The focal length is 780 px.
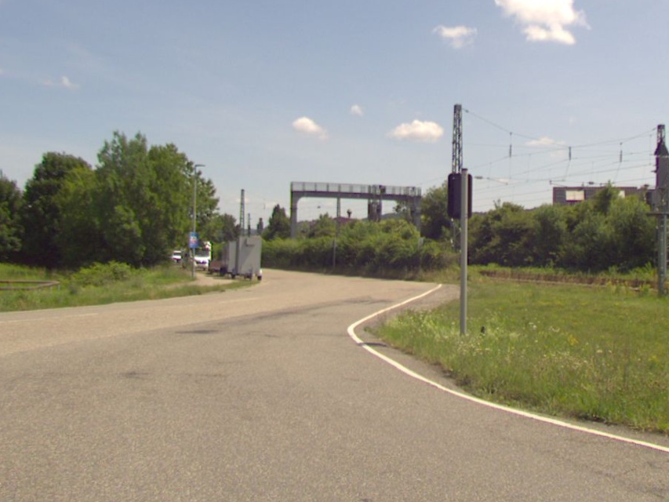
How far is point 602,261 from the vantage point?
63584mm

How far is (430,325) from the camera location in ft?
49.2

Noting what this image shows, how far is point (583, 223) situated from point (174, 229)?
3518cm

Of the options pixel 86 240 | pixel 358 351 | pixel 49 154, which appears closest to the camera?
pixel 358 351

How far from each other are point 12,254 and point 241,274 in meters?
39.1

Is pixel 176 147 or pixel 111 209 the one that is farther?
pixel 176 147

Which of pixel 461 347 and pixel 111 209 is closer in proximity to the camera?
pixel 461 347

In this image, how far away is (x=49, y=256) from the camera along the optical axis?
2891 inches

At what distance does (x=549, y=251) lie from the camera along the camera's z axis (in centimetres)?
7260

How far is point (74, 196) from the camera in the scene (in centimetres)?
5786

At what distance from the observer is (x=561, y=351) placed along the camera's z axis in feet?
33.9

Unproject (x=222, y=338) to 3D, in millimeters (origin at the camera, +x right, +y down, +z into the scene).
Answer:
(-1907, 1462, 13721)

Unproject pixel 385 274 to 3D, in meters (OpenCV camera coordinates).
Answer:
(3.38, 1.46, 51.26)

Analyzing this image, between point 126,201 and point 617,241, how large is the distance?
126 ft

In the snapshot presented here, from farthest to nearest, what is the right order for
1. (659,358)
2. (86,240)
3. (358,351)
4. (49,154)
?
(49,154)
(86,240)
(358,351)
(659,358)

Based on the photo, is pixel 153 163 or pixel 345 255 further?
pixel 345 255

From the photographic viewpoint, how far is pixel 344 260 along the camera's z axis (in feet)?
200

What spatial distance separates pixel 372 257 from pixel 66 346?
44.7 metres

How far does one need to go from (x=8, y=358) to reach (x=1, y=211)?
72843mm

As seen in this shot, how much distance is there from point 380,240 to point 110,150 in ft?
65.0

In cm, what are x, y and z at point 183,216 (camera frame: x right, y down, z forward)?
(-1046, -237, 5583)

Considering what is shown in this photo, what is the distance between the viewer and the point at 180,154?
67.7 meters

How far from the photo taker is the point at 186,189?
65355 mm
